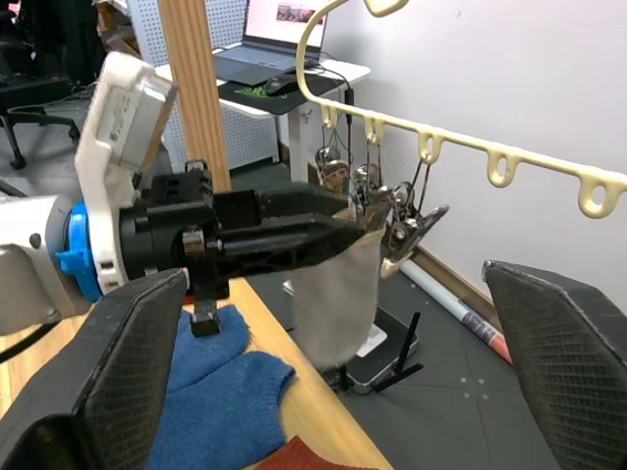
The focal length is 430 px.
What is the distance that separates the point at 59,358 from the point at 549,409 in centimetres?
8.5

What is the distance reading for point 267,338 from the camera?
0.425 metres

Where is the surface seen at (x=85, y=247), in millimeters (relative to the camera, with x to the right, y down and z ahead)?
(-102, 5, 190)

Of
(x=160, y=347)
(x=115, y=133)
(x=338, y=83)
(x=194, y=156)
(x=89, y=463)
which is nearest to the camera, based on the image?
(x=89, y=463)

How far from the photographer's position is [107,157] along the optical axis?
17.0cm

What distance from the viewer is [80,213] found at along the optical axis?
0.198 metres

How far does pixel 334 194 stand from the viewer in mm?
235

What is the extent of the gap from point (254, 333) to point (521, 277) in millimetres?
363

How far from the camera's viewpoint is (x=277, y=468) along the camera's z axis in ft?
1.061

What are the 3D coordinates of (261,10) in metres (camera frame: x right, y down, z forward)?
(-0.148, -0.637, 1.211)

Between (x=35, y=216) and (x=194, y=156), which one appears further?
(x=194, y=156)

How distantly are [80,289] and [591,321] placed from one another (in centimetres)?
20.4

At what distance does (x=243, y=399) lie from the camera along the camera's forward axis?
0.367 metres

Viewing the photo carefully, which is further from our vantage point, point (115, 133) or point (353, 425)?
point (353, 425)

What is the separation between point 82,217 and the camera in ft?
0.642

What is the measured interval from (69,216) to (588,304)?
211mm

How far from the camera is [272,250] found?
0.199 m

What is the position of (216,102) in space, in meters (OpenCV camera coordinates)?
(-0.116, -0.158, 0.508)

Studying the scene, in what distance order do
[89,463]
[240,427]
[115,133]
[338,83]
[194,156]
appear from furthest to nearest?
[338,83] > [194,156] > [240,427] > [115,133] > [89,463]

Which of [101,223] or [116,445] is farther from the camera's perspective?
[101,223]

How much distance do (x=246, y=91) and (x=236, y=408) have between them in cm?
85.2

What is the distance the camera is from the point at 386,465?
33.0 cm

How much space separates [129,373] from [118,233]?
131 mm
